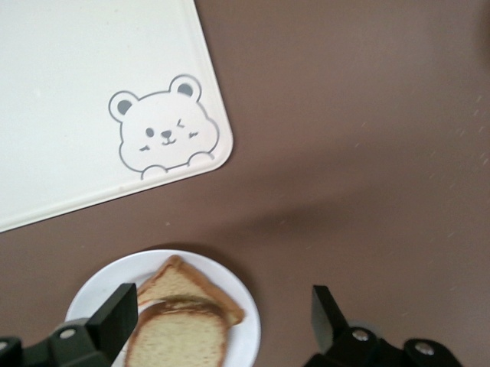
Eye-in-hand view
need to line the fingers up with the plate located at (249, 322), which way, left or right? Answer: right
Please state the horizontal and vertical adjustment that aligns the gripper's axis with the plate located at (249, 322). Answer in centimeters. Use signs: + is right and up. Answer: (1.6, -13.0)
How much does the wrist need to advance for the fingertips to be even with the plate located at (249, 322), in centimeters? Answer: 18.2
